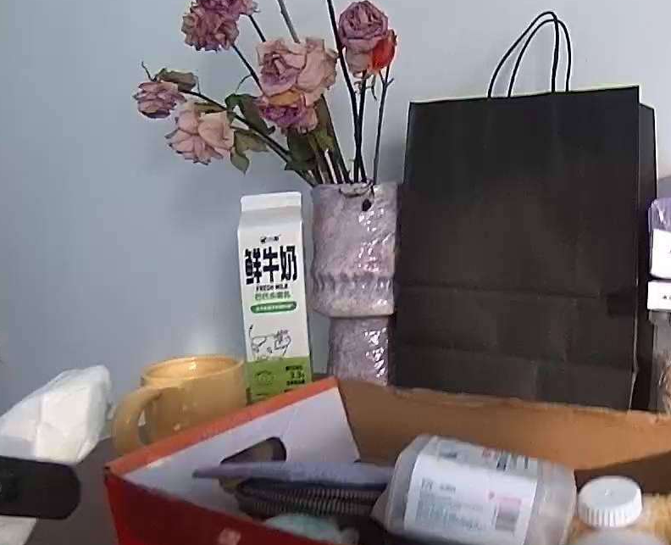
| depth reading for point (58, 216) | 1.31 m |
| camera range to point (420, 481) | 0.26 m |
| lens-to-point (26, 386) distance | 1.48 m |
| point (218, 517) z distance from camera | 0.25 m |
